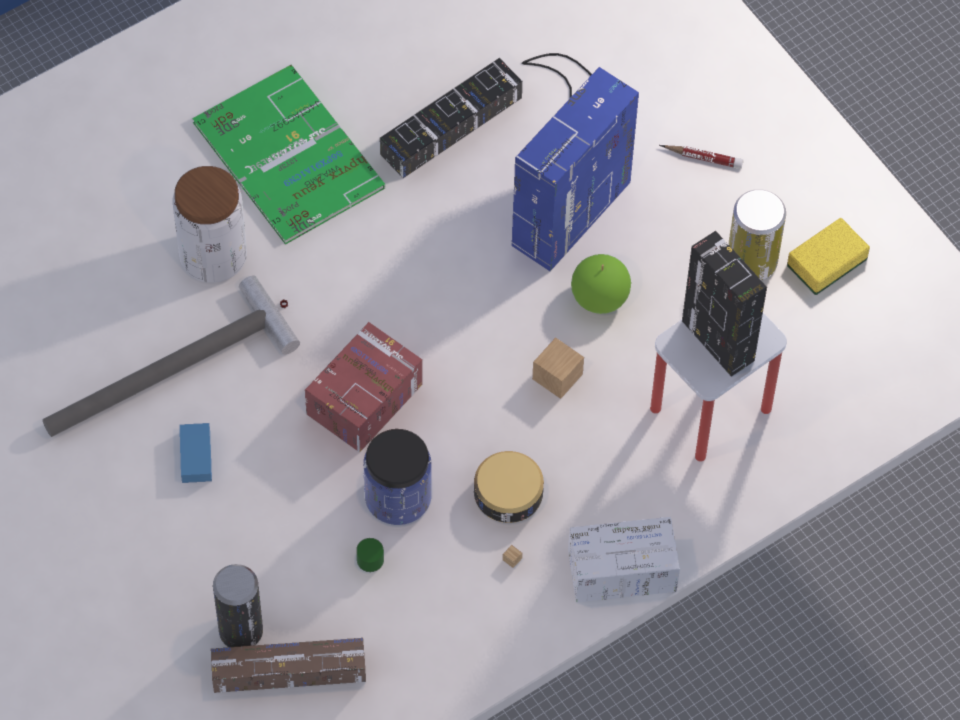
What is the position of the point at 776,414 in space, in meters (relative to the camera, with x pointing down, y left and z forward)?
(0.068, -0.368, 4.134)

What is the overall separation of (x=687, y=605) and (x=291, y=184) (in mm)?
967

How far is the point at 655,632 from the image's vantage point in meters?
4.806

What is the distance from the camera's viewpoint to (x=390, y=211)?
4.273m

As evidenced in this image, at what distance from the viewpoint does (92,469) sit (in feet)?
13.399

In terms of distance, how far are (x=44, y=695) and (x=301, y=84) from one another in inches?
35.84

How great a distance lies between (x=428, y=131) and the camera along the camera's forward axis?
428.4cm

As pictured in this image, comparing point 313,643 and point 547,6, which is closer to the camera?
point 313,643

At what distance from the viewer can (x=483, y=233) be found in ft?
13.971

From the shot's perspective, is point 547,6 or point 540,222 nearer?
point 540,222

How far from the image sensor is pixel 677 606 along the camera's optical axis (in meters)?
4.826

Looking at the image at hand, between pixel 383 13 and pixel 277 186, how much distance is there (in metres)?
0.310

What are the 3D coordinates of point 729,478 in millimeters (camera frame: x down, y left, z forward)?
(146, -307, 4089)

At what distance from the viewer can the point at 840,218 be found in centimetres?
424.0

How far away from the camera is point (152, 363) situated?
4.135 m

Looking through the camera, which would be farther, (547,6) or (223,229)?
(547,6)

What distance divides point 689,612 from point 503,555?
0.861 meters
